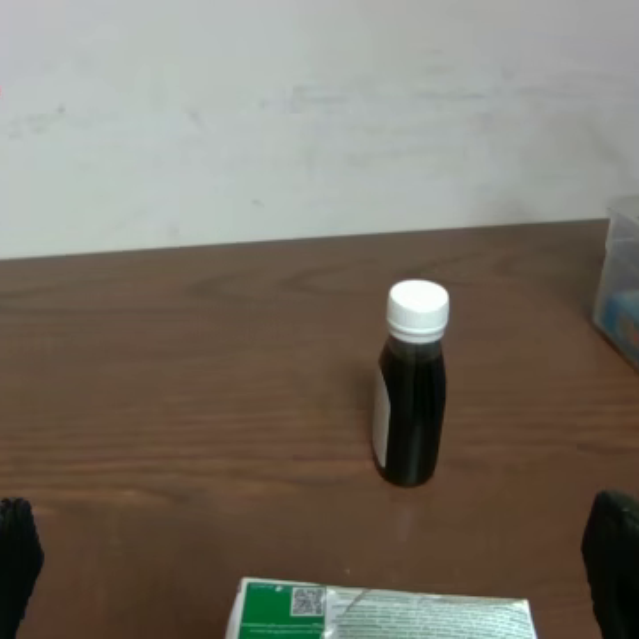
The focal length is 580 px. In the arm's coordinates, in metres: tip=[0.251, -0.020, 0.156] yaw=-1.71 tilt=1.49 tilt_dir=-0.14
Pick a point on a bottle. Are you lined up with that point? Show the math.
Bottle: pixel (412, 375)
Spot straight below the gripper: below the image
Offset right in the image ≈ 0.058 m
Offset up in the image ≈ 0.171 m
Image right, in the arm's axes = (cos(yaw), sin(yaw)) = (cos(-1.71), sin(-1.71)) = (-0.139, -0.990)
Image up, in the arm's axes = (-sin(yaw), cos(yaw)) = (0.990, -0.139)
Move = offset right * image right + offset up * image up = 0.058 * (-0.139, -0.990) + 0.171 * (0.990, -0.139) = (0.161, -0.081) m
Target = tip + move = (0.251, -0.020) + (0.161, -0.081) = (0.412, -0.101) m
Distance to move = sqrt(0.161^2 + (-0.081)^2) = 0.180 m
Lined up (within 0.02 m)? 0.180 >= 0.02, so no
